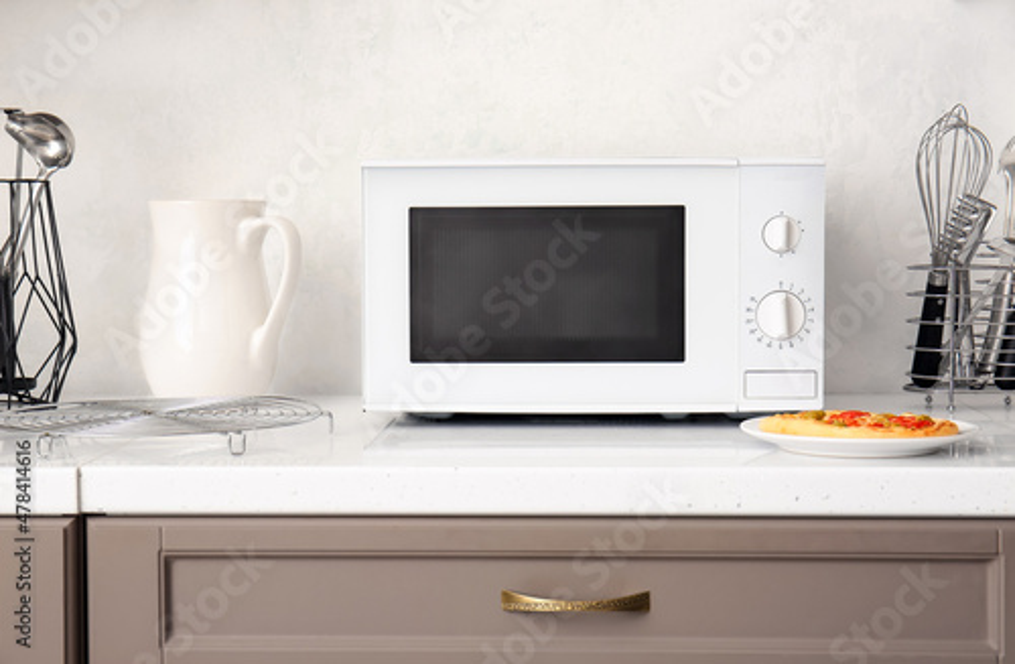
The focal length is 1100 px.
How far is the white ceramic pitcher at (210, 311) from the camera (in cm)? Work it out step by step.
Edges: (220, 199), (220, 396)
True size ≈ 22.5 cm
Size in pixels = 396 - 199 = 197 px
Depth = focal length * true size / size in pixels = 1100 * 22.5 / 197 = 125.6 cm
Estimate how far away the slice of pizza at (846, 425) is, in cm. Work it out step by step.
Edges: (759, 424), (956, 424)
True size ≈ 17.5 cm
Size in pixels = 956 - 759 = 197 px
Depth = focal length * true size / size in pixels = 1100 * 17.5 / 197 = 97.7 cm
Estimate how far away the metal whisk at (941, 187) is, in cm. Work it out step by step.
Edges: (941, 115), (936, 383)
True size ≈ 32.8 cm
Size in pixels = sqrt((941 - 936)^2 + (383 - 115)^2) = 268 px
Depth = focal length * true size / size in pixels = 1100 * 32.8 / 268 = 134.6 cm
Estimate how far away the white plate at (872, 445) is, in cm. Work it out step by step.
Edges: (739, 429), (973, 433)
True size ≈ 20.1 cm
Size in pixels = sqrt((973 - 739)^2 + (433 - 429)^2) = 234 px
Depth = focal length * true size / size in pixels = 1100 * 20.1 / 234 = 94.5 cm
